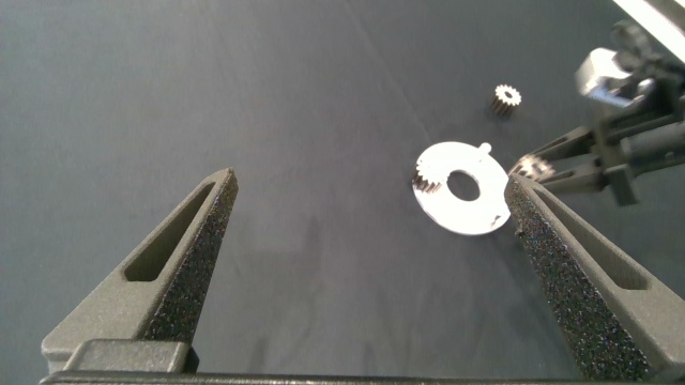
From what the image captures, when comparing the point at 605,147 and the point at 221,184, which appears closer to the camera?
the point at 221,184

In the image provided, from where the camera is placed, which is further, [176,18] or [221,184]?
[176,18]

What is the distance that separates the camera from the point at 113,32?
1.687ft

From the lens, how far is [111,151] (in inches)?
16.42

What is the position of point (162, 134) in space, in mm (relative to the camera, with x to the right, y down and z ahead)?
(-229, -74, 439)

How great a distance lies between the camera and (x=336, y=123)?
0.49 meters

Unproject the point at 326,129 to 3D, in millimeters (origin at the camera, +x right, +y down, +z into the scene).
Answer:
(-21, -87, 481)

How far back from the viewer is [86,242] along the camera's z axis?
1.186 ft

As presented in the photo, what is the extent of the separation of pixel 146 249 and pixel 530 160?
397mm

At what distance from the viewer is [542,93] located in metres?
0.59

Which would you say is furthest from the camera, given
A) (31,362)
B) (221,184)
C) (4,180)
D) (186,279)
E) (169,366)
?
(4,180)

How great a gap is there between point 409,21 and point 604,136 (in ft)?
1.39

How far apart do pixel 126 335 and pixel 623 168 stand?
372mm

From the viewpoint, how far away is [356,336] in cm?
35.7

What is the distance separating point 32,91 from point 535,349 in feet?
2.25

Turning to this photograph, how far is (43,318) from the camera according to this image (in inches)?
12.70

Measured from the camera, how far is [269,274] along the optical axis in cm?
37.5
